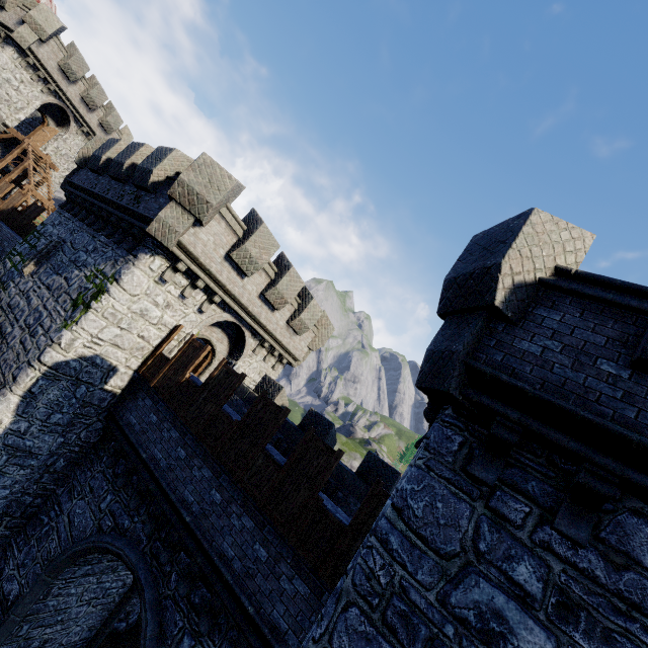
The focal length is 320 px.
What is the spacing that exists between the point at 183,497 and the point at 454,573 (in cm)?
745

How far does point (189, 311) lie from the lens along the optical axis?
40.8ft

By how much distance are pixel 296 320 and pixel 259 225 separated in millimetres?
5305

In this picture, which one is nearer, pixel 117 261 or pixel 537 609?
pixel 537 609

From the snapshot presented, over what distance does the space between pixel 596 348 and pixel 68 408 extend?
13.5 meters

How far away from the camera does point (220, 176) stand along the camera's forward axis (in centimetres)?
1053

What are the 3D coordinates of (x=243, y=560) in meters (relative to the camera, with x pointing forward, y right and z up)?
(7.50, -1.86, -5.47)

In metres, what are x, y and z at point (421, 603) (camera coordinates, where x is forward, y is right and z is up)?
(3.95, 1.19, -3.41)

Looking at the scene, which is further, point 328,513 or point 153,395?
point 153,395

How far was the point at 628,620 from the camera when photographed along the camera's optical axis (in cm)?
334

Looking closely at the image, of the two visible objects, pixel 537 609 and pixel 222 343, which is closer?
pixel 537 609

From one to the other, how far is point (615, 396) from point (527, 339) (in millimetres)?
1139

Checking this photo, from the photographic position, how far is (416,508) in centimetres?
446

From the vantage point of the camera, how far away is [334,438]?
13.3 m

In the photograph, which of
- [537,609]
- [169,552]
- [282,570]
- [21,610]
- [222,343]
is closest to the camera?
[537,609]

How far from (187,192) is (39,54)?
2572 centimetres

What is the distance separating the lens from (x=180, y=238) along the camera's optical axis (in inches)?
415

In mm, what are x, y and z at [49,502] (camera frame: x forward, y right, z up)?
(10992, -9326, -6063)

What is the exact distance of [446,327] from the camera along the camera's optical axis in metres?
5.50

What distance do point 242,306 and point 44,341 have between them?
6.50 metres

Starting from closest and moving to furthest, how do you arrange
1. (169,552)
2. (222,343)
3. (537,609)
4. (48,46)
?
1. (537,609)
2. (169,552)
3. (222,343)
4. (48,46)

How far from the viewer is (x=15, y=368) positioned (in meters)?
9.85

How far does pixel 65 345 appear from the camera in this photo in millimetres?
9844
